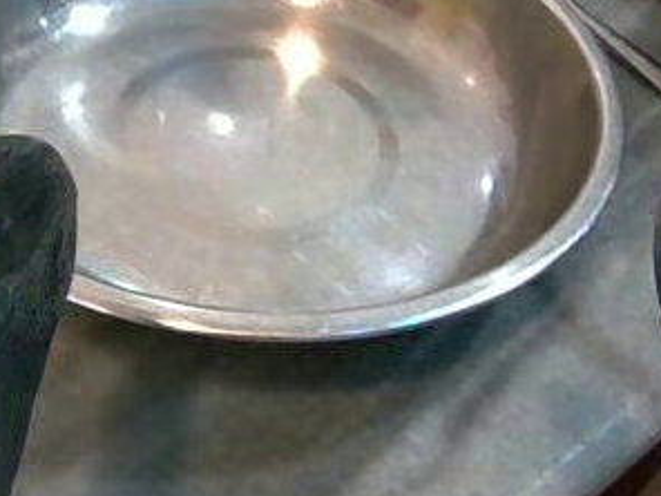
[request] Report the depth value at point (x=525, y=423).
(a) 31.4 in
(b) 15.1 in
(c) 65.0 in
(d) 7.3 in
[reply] d
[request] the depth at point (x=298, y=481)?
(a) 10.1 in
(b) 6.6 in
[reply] b
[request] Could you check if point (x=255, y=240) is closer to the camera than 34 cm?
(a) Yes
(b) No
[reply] a
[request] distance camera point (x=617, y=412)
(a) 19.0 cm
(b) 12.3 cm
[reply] a
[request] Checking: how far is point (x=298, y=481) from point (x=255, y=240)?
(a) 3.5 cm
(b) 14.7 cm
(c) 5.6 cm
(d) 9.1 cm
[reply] c
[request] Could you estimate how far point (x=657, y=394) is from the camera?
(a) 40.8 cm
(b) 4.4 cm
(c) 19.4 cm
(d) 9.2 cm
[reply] c
